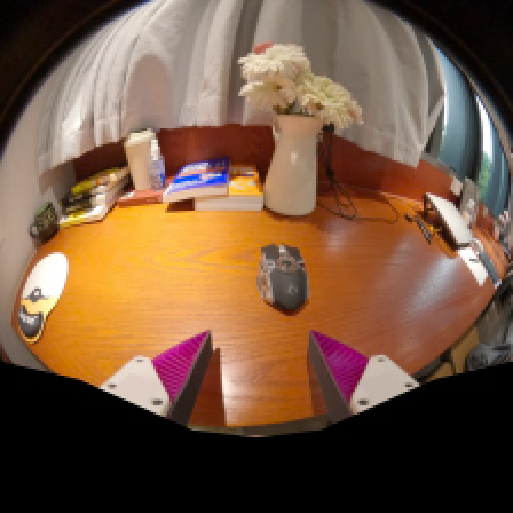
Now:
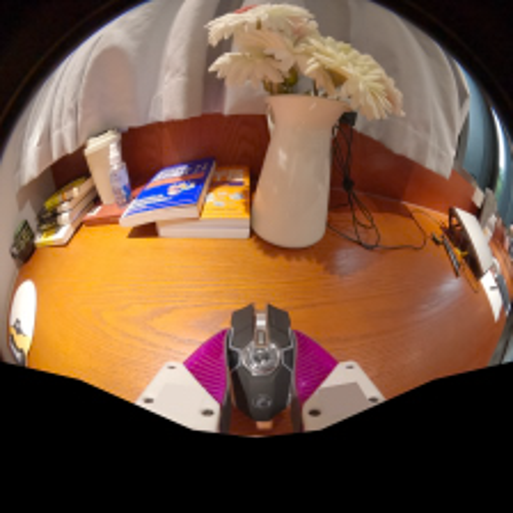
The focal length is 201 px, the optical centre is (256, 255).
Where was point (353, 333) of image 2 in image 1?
[340, 263]
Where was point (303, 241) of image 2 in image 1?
[301, 211]
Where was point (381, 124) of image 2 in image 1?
[354, 130]
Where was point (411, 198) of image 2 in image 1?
[387, 188]
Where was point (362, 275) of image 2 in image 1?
[344, 234]
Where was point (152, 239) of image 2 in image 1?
[188, 212]
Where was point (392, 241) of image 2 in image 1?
[368, 216]
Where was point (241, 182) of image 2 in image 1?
[252, 174]
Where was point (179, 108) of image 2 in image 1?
[216, 118]
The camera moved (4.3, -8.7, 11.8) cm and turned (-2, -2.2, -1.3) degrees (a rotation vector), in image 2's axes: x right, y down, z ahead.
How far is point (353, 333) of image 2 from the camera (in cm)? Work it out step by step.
Same point in image 1: (340, 263)
Lens distortion: too large to triangulate
Depth by eye ≈ 20.8 cm
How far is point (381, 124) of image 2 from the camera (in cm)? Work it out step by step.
Same point in image 1: (354, 130)
Lens distortion: too large to triangulate
Depth by eye ≈ 25.9 cm
